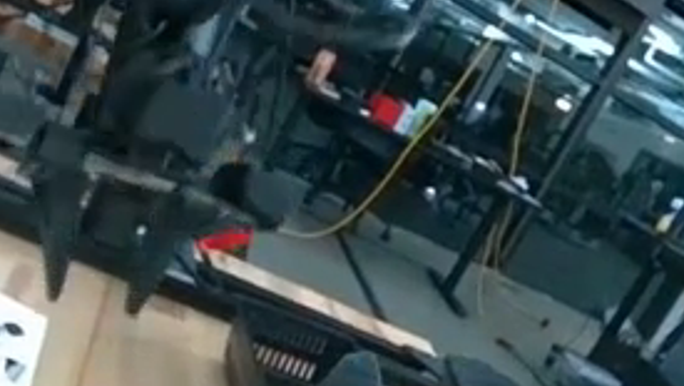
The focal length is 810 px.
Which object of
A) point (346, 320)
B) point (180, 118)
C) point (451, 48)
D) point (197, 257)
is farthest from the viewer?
point (451, 48)

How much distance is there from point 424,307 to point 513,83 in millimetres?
1441

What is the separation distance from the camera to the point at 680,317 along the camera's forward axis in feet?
12.354

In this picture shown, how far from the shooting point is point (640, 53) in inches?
182.54

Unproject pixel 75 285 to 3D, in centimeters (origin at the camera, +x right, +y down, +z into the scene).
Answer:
(-21.4, 7.5, 65.2)

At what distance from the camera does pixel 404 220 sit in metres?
4.508

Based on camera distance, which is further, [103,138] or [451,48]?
[451,48]

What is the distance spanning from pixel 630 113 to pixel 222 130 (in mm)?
4614

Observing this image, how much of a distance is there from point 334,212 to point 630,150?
5.823 feet

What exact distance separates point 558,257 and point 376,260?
3.928 feet

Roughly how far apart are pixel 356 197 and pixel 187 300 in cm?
373.7

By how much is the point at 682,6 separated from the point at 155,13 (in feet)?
15.569

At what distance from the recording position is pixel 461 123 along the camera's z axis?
460.1 centimetres

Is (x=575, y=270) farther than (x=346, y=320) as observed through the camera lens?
Yes

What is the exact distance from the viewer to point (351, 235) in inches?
177.22

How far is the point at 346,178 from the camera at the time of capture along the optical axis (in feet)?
14.527

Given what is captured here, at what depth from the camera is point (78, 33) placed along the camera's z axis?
5.629ft

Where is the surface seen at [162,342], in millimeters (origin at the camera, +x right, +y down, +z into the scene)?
(-141, 118, 632)

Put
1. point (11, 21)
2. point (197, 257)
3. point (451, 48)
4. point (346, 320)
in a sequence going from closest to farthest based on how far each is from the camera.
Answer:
point (197, 257) → point (346, 320) → point (11, 21) → point (451, 48)

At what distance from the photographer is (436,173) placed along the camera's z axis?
4.477m

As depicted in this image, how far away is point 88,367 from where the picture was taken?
21.37 inches

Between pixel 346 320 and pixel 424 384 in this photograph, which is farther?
pixel 346 320

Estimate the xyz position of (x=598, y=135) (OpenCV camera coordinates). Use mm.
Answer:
(1473, -323, 4700)
